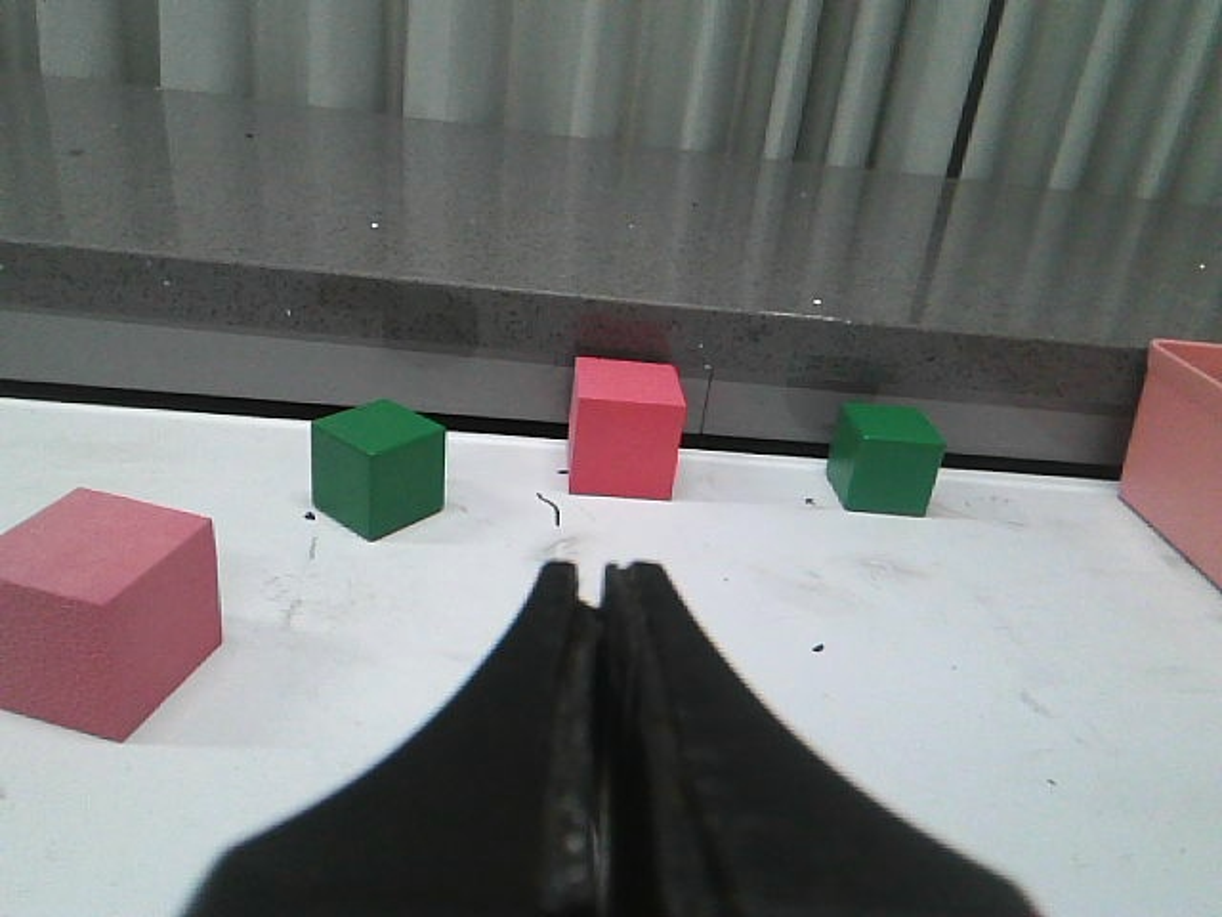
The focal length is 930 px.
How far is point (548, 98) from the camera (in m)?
1.139
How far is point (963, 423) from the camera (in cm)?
59.9
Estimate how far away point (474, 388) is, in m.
0.575
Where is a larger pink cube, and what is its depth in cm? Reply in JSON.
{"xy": [98, 604], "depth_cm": 30.6}
